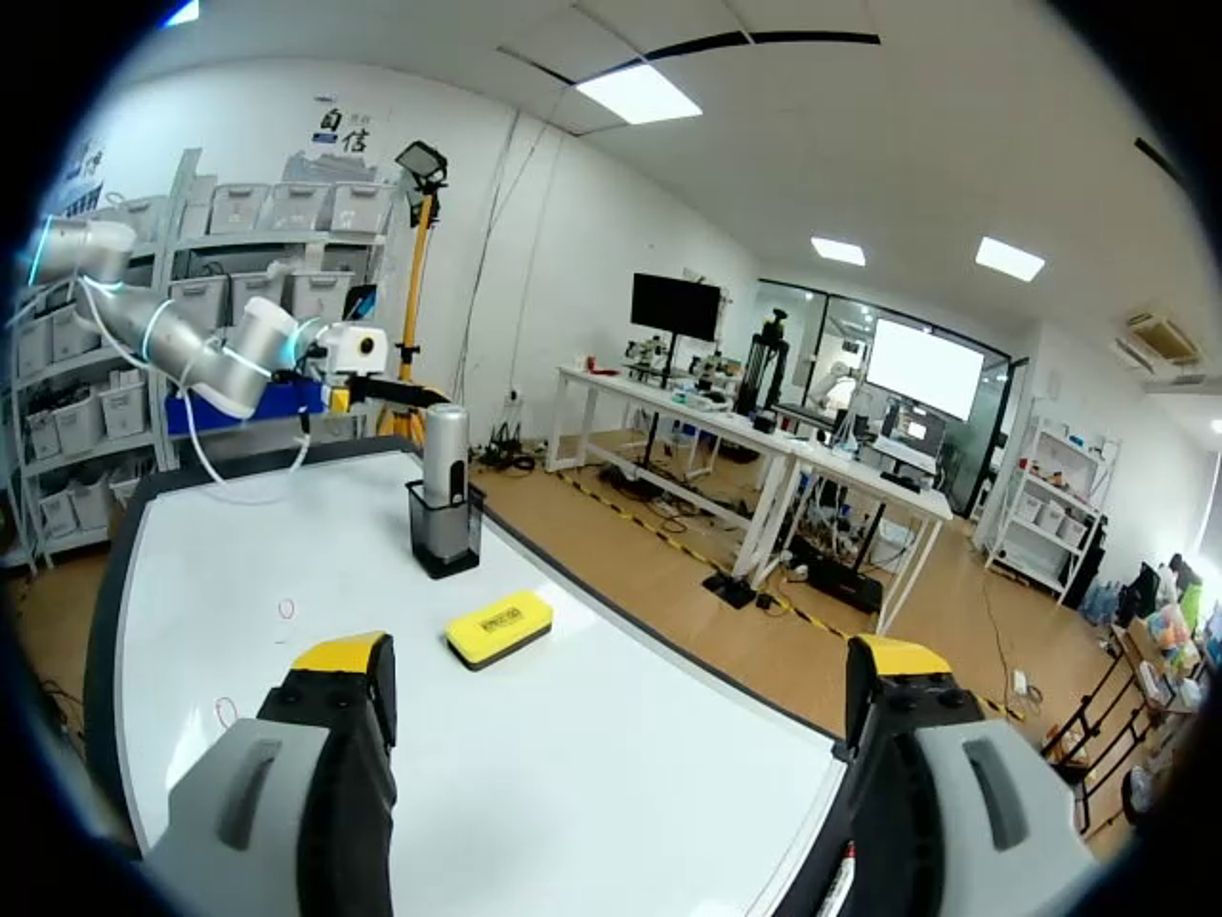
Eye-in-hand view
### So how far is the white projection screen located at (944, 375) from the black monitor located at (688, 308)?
156.2cm

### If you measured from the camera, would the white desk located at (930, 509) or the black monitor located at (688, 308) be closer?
the white desk

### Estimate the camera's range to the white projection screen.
146.1cm

